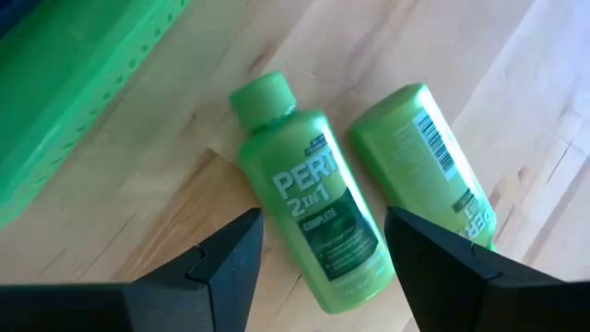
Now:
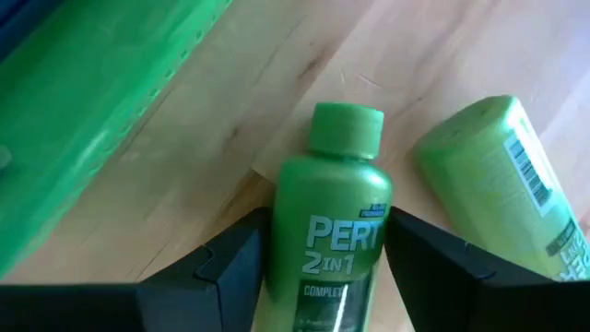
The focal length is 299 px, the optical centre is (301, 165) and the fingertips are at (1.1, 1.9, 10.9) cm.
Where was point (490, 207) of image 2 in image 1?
[405, 173]
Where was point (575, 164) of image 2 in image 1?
[484, 145]
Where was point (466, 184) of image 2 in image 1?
[387, 156]
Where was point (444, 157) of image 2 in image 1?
[365, 132]
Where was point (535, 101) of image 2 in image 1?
[444, 94]
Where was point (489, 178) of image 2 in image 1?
[402, 149]
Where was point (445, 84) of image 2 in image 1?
[374, 75]
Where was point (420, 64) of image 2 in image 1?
[352, 57]
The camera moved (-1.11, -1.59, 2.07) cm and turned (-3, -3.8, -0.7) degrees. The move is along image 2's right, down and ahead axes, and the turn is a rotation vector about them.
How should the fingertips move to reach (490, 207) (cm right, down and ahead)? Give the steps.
In image 1: (405, 173)
Lens distortion: small
With the camera's turn undone = (405, 173) rotated by (3, 3.8, 0.7) degrees = (428, 159)
Shift in x = 428 - 490 = -62 px
Pixels from centre = 428 - 301 = 127 px
Depth = (focal length · move right - pixels from centre · move ahead) / shift = (299 · (-1.11) - 127 · 2.07) / (-62) = (-331.89 - 262.89) / (-62) = -594.78 / (-62) = 9.6 cm
Right of the camera = (x - centre x) · depth / focal length = (490 - 301) · 9.6 / 299 = 6.1 cm
Down from the camera = (y - centre y) · depth / focal length = (207 - 165) · 9.6 / 299 = 1.3 cm
From the fingertips = (right, down, depth) - fingertips = (6.1, 1.3, 9.6) - (1.1, 1.9, 10.9) = (5.0, -0.6, -1.3) cm
Is that point where the fingertips would close? no
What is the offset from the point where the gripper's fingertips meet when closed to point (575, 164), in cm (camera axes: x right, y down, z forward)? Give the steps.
In image 1: (484, 145)
Lens distortion: small
With the camera's turn undone = (484, 145) rotated by (3, 3.8, 0.7) degrees = (514, 130)
Shift in x = 514 - 575 = -61 px
Pixels from centre = 514 - 301 = 213 px
Depth = (focal length · move right - pixels from centre · move ahead) / shift = (299 · (-1.11) - 213 · 2.07) / (-61) = (-331.89 - 440.91) / (-61) = -772.8 / (-61) = 12.7 cm
Right of the camera ≈ 11.8 cm
Down from the camera ≈ -0.1 cm
From the fingertips = (right, down, depth) - fingertips = (11.8, -0.1, 12.7) - (1.1, 1.9, 10.9) = (10.7, -2.0, 1.8) cm
Is that point where the fingertips would close? no
